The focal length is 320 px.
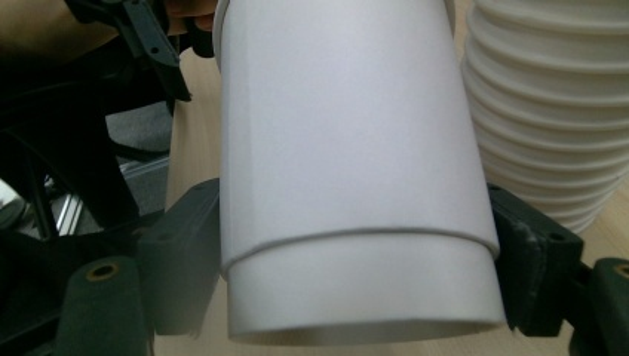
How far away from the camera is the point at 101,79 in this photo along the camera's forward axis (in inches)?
13.39

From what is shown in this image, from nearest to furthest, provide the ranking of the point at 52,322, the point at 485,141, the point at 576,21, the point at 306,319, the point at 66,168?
the point at 306,319 < the point at 576,21 < the point at 485,141 < the point at 52,322 < the point at 66,168

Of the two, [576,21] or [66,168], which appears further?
[66,168]

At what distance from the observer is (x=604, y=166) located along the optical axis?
0.139m

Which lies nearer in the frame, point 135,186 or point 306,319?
point 306,319

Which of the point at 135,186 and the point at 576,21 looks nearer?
the point at 576,21

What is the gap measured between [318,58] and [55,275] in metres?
0.285

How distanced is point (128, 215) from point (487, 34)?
1.590ft

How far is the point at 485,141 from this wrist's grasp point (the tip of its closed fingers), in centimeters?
9.1

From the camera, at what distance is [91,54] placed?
34.9cm

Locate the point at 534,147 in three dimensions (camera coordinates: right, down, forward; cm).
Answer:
(9.7, -1.3, 14.0)

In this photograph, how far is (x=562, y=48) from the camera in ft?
0.363

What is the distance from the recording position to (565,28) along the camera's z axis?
0.346 feet

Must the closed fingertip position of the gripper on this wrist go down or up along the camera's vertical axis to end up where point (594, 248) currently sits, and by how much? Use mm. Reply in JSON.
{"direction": "down", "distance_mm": 32}

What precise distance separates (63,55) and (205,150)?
0.175 metres

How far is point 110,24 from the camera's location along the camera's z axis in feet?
0.462

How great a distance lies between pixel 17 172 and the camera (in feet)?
3.056

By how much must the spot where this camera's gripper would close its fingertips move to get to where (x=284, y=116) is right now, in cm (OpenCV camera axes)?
(-1.4, -1.8, -5.3)

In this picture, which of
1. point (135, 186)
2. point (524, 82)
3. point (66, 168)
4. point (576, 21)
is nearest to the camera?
point (576, 21)

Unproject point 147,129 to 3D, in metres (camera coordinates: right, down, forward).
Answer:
(-0.739, -0.212, 1.428)

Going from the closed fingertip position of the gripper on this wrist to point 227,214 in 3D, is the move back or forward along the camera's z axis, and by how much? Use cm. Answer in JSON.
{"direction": "back", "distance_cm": 5.0}

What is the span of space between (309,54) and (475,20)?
0.113m

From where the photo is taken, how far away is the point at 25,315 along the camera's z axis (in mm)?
225

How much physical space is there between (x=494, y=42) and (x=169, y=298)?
142 mm

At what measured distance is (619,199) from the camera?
7.56 inches

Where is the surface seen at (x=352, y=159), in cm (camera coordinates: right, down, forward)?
(0.6, -0.3, 5.4)

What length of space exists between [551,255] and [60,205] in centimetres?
135.1
